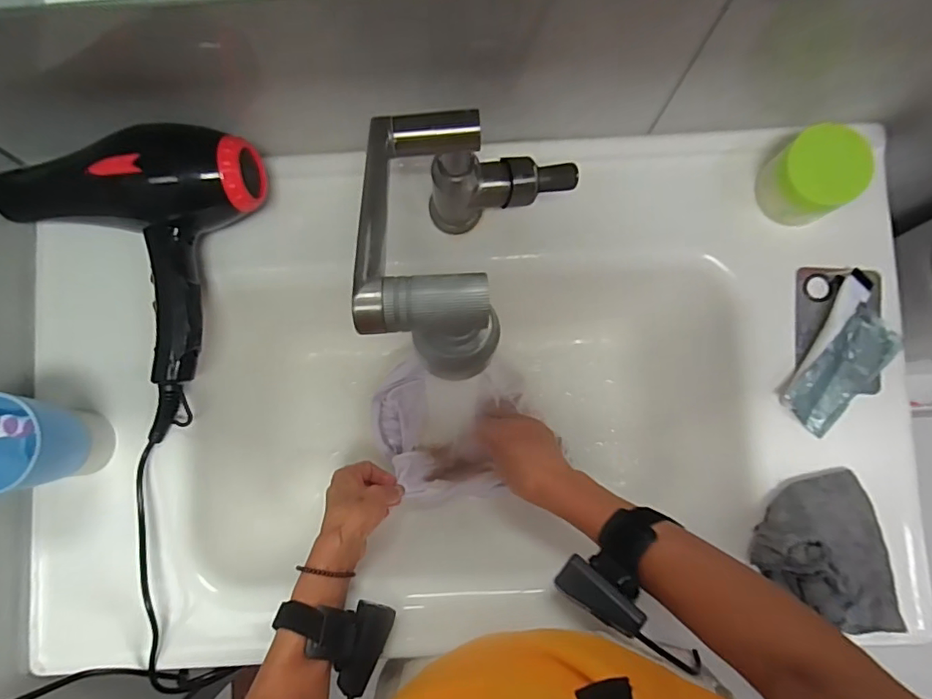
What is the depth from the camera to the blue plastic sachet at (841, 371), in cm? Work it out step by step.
Opposite edges: (886, 327), (801, 424)
Physical size parallel to the image plane ≈ 11.6 cm
Apparent size = sqrt((886 - 801)^2 + (424 - 327)^2) = 129 px
Focal length ≈ 520 px
Depth = focal length * physical size / apparent size = 520 * 11.6 / 129 = 46.8 cm
